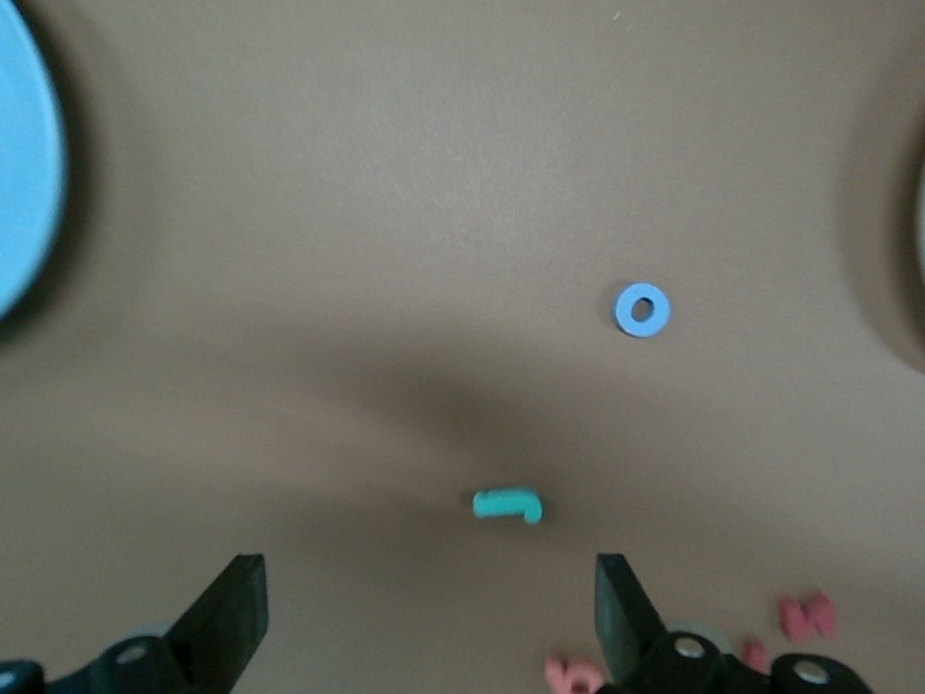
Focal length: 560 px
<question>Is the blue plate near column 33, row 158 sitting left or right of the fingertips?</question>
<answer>Left</answer>
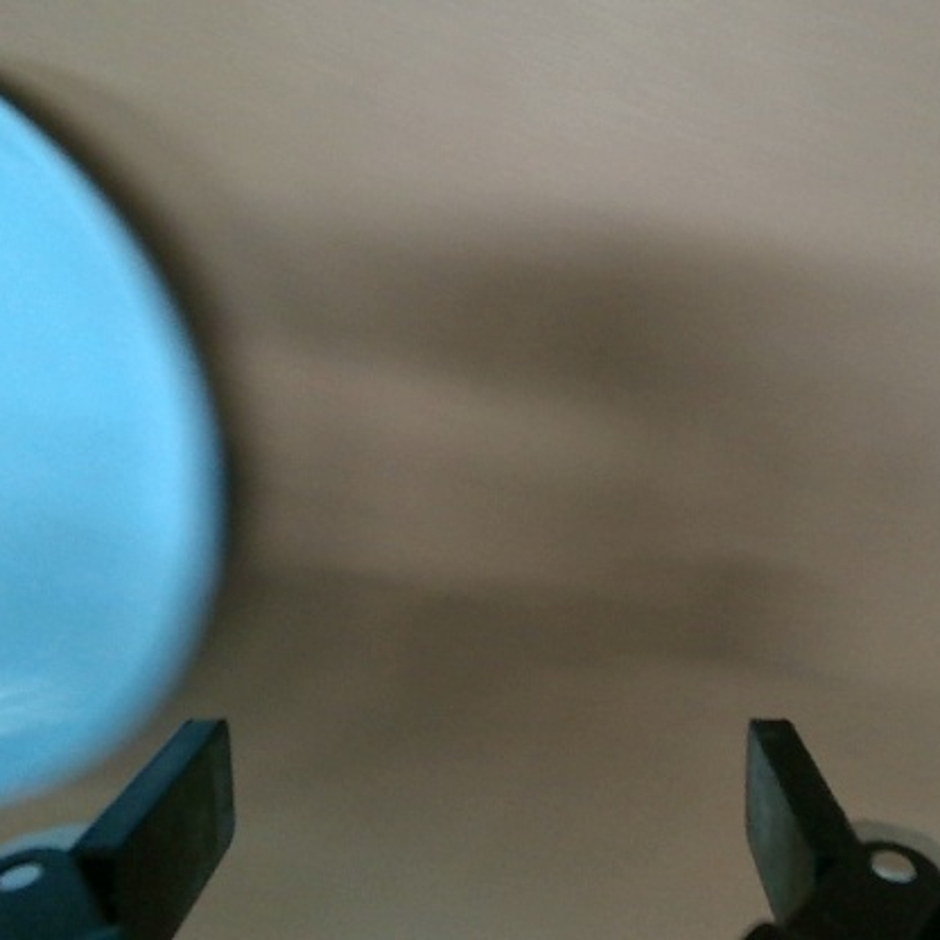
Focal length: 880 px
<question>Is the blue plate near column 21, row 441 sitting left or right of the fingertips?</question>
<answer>Left</answer>
